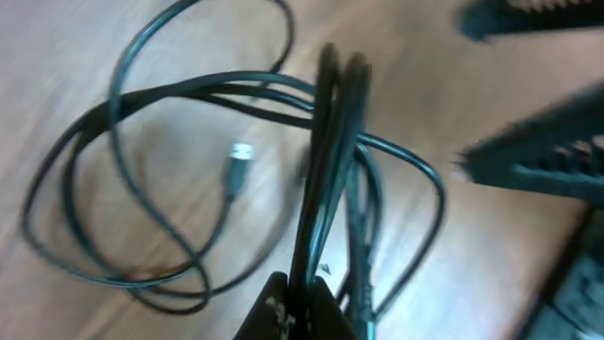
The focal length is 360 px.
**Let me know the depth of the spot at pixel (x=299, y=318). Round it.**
0.08 m from the camera.

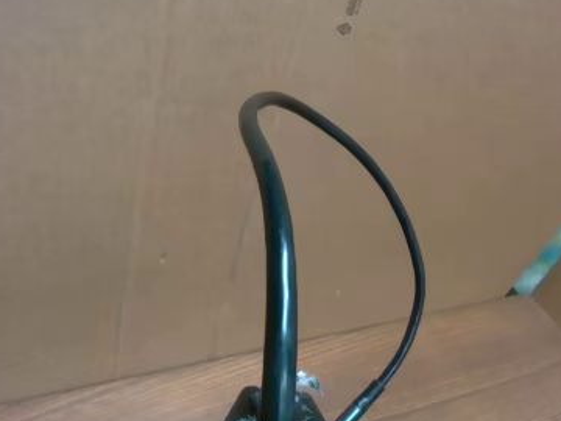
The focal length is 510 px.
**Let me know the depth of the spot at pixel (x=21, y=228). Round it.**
0.50 m from the camera.

